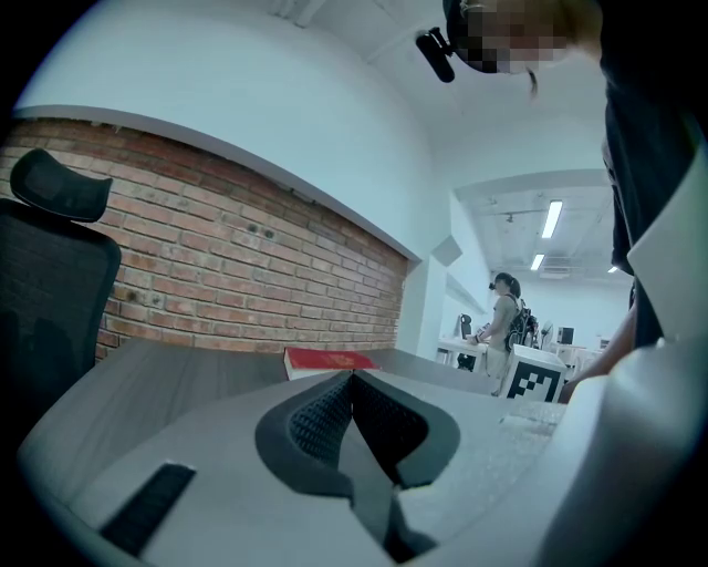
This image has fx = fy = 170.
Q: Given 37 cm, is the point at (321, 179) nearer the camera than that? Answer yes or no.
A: No
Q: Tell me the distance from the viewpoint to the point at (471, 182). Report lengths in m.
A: 1.148
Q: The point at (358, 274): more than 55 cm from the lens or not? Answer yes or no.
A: Yes
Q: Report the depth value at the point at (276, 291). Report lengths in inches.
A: 26.6
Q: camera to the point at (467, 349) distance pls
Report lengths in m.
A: 1.432
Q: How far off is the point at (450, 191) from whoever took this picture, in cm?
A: 119.9
